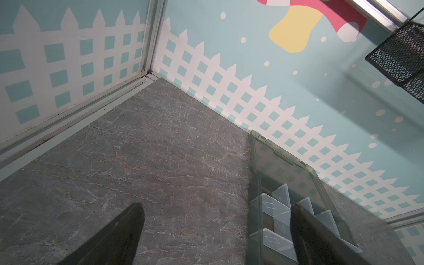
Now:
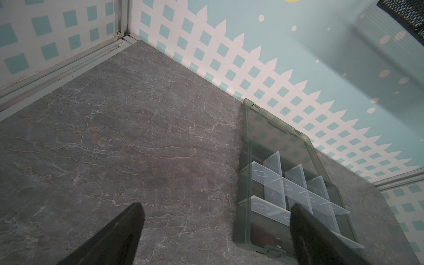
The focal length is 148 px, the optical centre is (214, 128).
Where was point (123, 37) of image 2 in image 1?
[146, 75]
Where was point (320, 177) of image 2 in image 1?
[329, 211]
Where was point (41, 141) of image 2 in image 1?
[79, 168]
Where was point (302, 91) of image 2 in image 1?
[305, 125]
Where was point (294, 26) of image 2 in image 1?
[295, 71]
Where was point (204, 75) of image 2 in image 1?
[214, 107]
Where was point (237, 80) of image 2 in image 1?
[244, 113]
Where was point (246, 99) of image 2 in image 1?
[252, 131]
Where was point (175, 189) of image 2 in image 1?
[190, 218]
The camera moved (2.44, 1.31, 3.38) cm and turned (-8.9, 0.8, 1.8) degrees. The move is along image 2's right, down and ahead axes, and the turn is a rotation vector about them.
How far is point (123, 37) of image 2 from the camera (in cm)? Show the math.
Match in image 1: (146, 75)
Lens distortion: small, but non-square pixels can throw off triangulation
Depth ≈ 44.0 cm
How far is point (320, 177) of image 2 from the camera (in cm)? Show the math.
Match in image 1: (329, 211)
Lens distortion: small, but non-square pixels can throw off triangulation
Depth ≈ 38.5 cm
